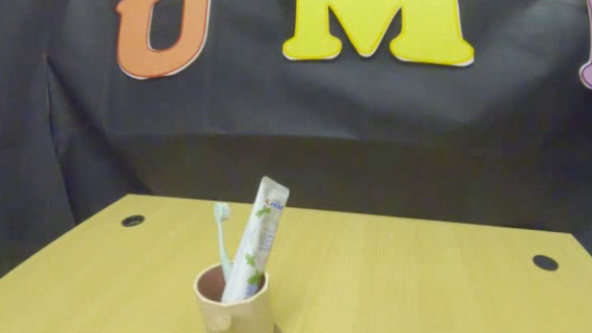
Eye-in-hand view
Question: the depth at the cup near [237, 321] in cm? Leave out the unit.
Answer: 27.5

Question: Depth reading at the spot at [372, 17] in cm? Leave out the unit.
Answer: 54.3

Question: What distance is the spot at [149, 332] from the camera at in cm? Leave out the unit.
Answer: 32.7

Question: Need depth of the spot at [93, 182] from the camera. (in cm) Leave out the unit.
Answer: 81.7

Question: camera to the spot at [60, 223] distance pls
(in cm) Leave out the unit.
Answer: 79.9

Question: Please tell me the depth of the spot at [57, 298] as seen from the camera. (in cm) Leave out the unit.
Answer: 37.5

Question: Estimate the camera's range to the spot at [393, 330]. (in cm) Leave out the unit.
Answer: 32.9

